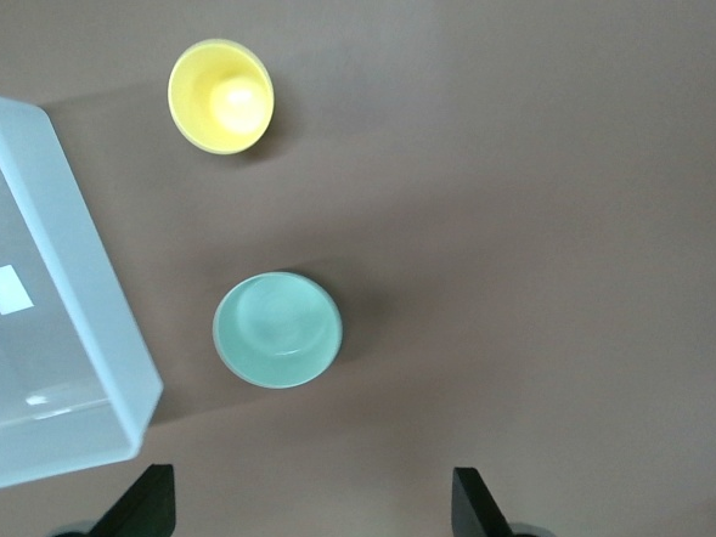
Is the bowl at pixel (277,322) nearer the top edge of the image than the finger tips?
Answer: yes
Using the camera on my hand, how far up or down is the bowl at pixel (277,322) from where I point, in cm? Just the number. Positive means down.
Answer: -0.6
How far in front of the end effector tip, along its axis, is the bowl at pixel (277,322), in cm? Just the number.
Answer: 33.3
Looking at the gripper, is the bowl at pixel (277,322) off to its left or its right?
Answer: left
